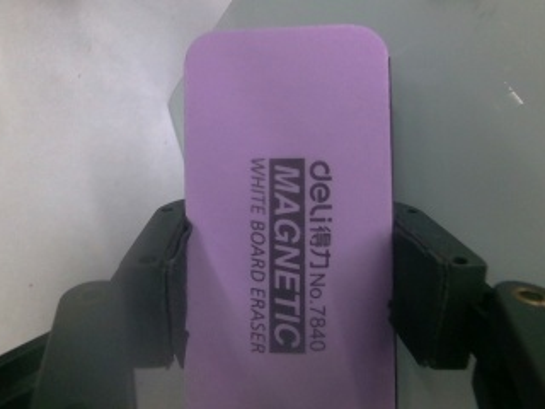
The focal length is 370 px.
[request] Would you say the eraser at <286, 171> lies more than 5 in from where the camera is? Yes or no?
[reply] No
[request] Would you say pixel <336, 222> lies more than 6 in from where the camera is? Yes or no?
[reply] No
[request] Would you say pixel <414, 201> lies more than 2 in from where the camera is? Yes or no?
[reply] Yes
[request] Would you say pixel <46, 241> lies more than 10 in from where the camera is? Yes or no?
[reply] No
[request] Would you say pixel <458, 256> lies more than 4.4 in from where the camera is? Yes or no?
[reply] No
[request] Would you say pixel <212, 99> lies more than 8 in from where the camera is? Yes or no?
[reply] No
